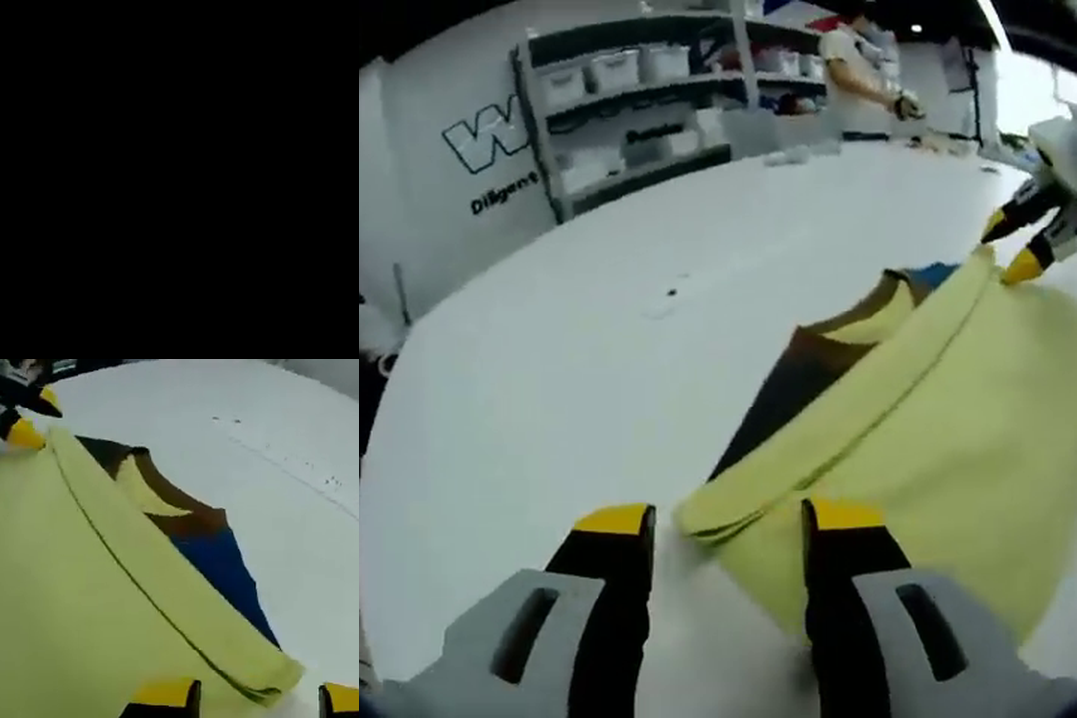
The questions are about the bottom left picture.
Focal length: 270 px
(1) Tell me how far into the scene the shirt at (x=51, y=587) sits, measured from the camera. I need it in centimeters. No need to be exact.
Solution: Roughly 16 centimeters from the viewpoint.
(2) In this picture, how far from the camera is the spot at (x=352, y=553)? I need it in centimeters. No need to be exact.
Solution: 19 centimeters, roughly.
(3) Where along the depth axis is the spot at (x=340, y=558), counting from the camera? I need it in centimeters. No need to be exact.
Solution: Looks like 18 centimeters.
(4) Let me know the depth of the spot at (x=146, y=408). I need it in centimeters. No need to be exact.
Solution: It's roughly 37 centimeters from the lens.
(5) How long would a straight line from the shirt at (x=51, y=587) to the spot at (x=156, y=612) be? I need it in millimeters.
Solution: Roughly 77 millimeters.
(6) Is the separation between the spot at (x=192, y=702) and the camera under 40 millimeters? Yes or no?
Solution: no
